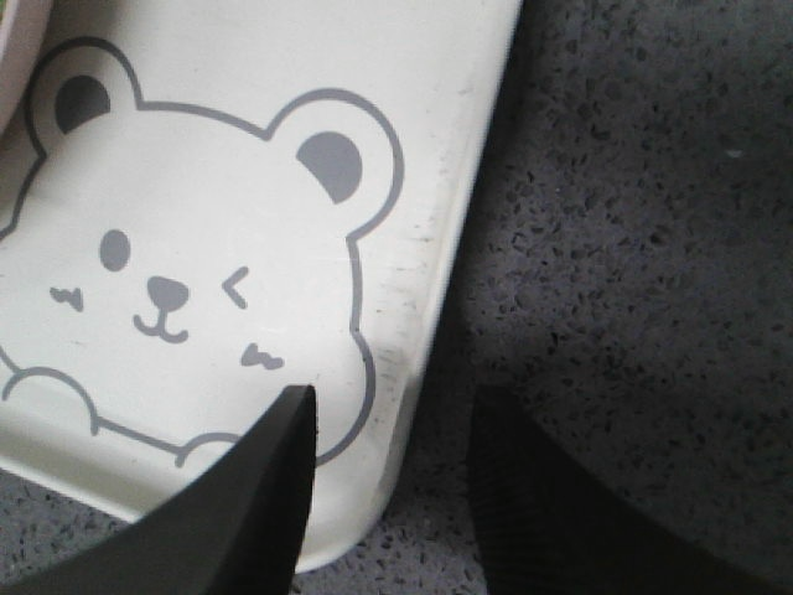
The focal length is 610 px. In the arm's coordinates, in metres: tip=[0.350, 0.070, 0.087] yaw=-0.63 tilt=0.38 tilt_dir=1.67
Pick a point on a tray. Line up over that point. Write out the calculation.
Tray: at (236, 186)
Spot straight below the gripper: (412, 408)
Gap right in the image ≈ -0.046 m
Gap up in the image ≈ 0.048 m
Image right, in the arm's axes = (cos(yaw), sin(yaw)) = (cos(-0.63), sin(-0.63)) = (0.808, -0.589)
Image up, in the arm's axes = (-sin(yaw), cos(yaw)) = (0.589, 0.808)
Move = gap right · image right + gap up · image up = -0.046 · (0.808, -0.589) + 0.048 · (0.589, 0.808) = (-0.009, 0.066) m
Target = tip + move = (0.350, 0.070) + (-0.009, 0.066) = (0.341, 0.136) m
Length of the move = √((-0.009)² + 0.066²) = 0.067 m
Lined up to begin with (within 0.02 m)? 0.067 ≥ 0.02, so no
